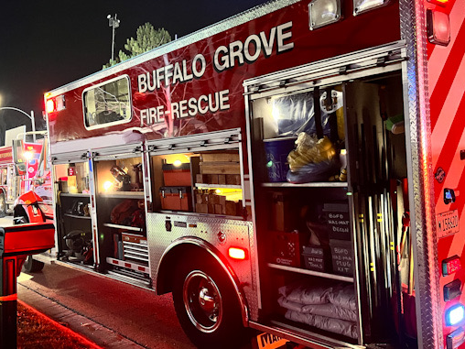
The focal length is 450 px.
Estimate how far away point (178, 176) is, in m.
4.820
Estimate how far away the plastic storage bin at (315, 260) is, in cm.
349.8
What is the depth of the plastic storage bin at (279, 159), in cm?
370.5
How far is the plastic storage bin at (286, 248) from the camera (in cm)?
366.6
